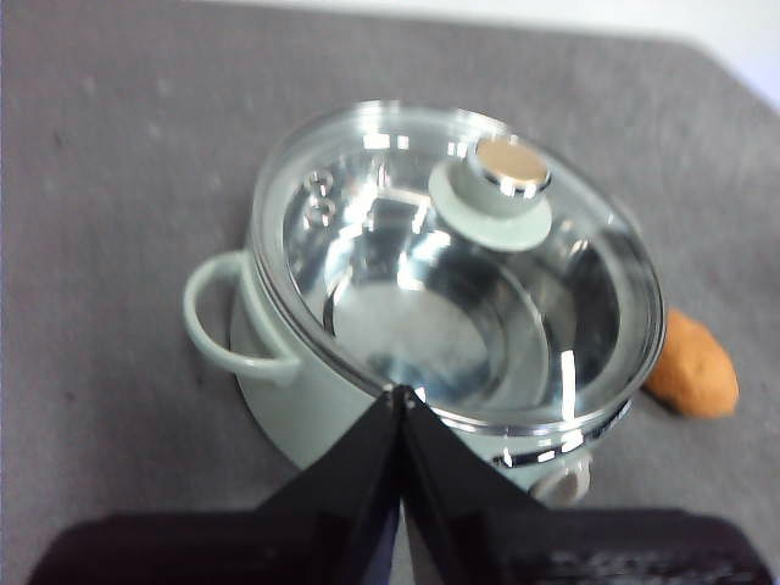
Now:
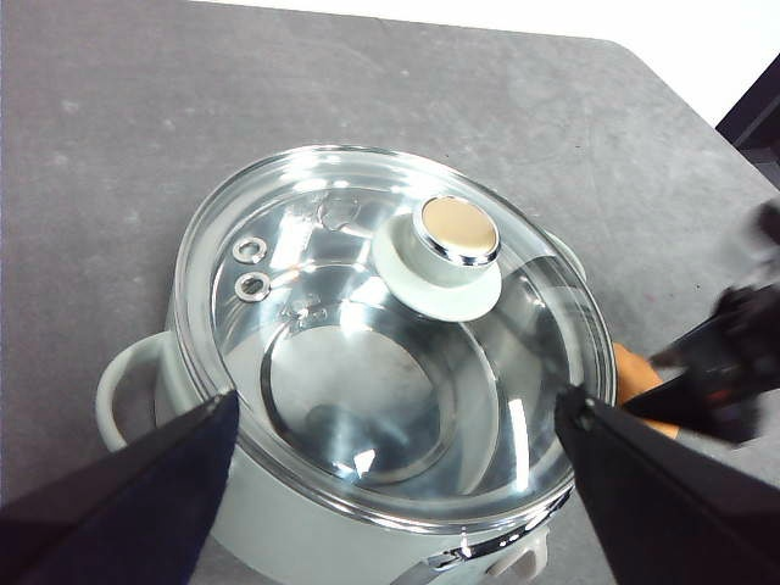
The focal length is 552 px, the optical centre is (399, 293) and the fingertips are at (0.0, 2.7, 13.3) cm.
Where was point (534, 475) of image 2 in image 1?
[579, 398]
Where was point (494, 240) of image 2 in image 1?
[545, 174]
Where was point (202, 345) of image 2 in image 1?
[276, 264]
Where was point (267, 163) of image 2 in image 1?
[336, 114]
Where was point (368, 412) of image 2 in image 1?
[422, 354]
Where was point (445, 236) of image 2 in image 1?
[498, 169]
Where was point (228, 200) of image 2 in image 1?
[300, 147]
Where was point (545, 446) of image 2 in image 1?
[594, 370]
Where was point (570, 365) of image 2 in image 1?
[620, 305]
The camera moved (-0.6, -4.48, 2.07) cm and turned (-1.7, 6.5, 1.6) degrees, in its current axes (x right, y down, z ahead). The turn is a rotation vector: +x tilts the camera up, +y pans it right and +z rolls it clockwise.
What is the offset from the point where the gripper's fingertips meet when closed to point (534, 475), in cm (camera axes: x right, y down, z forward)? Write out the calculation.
In image 1: (579, 398)
Lens distortion: small
Corrected for the turn = (579, 398) rotated by (1.7, -6.5, -1.6) degrees = (514, 374)
Parallax in y = 374 - 475 = -101 px
Pixels from centre = 374 - 293 = 81 px
Depth = (focal length × move down - pixels from centre × move ahead) / parallax = (552 × (-4.48) - 81 × 2.07) / (-101) = (-2472.96 - 167.67) / (-101) = -2640.63 / (-101) = 26.1 cm
Right of the camera = (x - centre x) × depth / focal length = (534 - 399) × 26.1 / 552 = 6.4 cm
Down from the camera = (y - centre y) × depth / focal length = (475 - 293) × 26.1 / 552 = 8.6 cm
Offset = (right, down, depth) - fingertips = (6.4, 8.6, 26.1) - (0.0, 2.7, 13.3) = (6.4, 5.9, 12.8) cm
Between the fingers? no
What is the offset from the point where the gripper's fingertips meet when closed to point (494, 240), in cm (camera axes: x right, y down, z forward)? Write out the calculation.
In image 1: (545, 174)
Lens distortion: small
Corrected for the turn = (545, 174) rotated by (1.7, -6.5, -1.6) degrees = (477, 157)
Parallax in y = 157 - 240 = -83 px
Pixels from centre = 157 - 293 = -136 px
Depth = (focal length × move down - pixels from centre × move ahead) / parallax = (552 × (-4.48) - (-136) × 2.07) / (-83) = (-2472.96 - (-281.52)) / (-83) = -2191.44 / (-83) = 26.4 cm
Right of the camera = (x - centre x) × depth / focal length = (494 - 399) × 26.4 / 552 = 4.5 cm
Down from the camera = (y - centre y) × depth / focal length = (240 - 293) × 26.4 / 552 = -2.5 cm
Offset = (right, down, depth) - fingertips = (4.5, -2.5, 26.4) - (0.0, 2.7, 13.3) = (4.5, -5.2, 13.1) cm
Between the fingers? no
